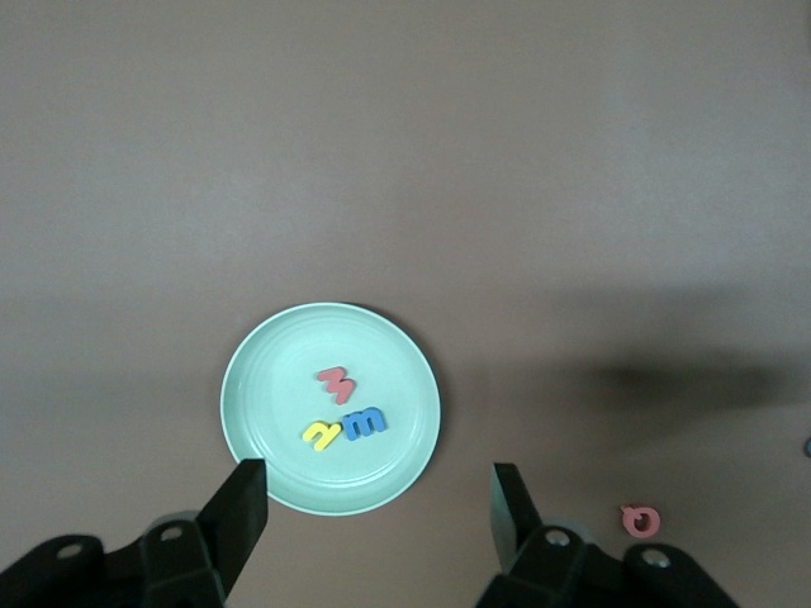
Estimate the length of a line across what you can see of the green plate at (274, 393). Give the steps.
Real size ≈ 20.0 cm
Edge pixels: (256, 329), (408, 487)
Size in the image = sqrt((408 - 256)^2 + (487 - 329)^2) = 219 px
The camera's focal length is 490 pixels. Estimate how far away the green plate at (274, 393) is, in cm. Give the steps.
Depth = focal length * real size / size in the image = 490 * 20.0 / 219 = 44.7 cm
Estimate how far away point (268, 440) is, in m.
0.467
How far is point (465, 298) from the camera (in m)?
0.453
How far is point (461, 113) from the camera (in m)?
0.433
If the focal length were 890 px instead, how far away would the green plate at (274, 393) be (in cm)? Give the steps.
Depth = focal length * real size / size in the image = 890 * 20.0 / 219 = 81.3 cm
